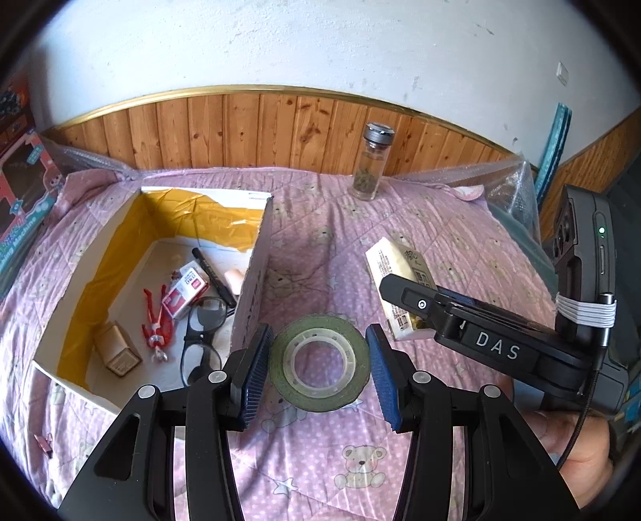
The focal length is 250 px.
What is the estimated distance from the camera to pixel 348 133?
59.2 centimetres

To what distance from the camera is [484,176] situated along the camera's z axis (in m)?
0.708

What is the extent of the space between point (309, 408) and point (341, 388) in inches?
0.69

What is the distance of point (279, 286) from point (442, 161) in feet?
2.209

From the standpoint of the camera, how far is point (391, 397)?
73mm

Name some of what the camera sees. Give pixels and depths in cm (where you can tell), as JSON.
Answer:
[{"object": "grey lid", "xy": [379, 135], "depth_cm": 47.0}, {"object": "small pink clip", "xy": [44, 443]}, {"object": "small carton", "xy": [118, 351], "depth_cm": 20.8}, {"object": "open white cardboard box", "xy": [257, 257]}, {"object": "black marker", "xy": [214, 277], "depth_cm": 34.9}]

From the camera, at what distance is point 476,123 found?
583mm

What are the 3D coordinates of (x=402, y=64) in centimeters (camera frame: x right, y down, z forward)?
(21.9, -51.8, 45.2)

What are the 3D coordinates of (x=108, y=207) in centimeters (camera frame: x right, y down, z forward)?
(-51.4, -14.4, 43.5)

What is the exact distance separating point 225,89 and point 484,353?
65.5cm

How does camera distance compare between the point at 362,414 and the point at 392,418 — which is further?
the point at 362,414

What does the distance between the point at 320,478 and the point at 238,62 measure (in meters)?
0.762

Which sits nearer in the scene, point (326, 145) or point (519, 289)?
point (519, 289)

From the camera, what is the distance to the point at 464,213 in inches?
25.91

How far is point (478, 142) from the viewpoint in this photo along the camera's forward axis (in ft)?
2.066

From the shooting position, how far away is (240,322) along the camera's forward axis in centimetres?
20.3

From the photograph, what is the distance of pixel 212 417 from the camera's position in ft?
0.179
